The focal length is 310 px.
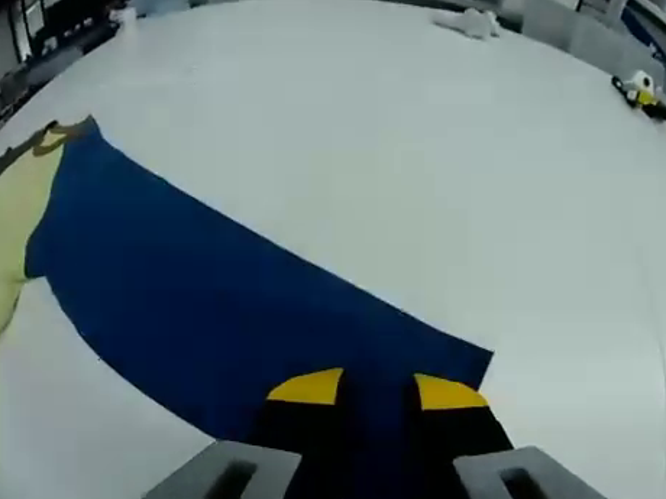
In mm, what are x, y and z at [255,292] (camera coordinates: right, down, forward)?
(-39, 22, 148)

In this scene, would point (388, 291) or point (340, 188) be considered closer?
point (388, 291)

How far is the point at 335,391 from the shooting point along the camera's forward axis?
0.10 metres

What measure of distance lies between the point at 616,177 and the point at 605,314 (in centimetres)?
19.1

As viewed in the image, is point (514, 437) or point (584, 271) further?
point (584, 271)

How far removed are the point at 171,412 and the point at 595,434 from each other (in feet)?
0.70

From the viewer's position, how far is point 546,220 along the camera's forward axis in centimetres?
17.7

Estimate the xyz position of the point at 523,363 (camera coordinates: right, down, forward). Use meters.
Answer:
(0.093, 0.059, 0.124)

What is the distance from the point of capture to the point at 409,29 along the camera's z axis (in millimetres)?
436

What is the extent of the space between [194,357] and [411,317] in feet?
0.34

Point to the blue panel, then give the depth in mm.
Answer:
(210, 292), 148 mm

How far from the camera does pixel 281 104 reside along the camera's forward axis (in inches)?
10.03

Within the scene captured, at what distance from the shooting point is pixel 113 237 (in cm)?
16.7

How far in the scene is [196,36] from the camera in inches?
17.11

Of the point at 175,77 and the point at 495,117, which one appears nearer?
the point at 495,117

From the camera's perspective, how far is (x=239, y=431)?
110mm

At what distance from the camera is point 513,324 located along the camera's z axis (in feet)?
0.45

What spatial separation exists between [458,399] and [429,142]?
194mm
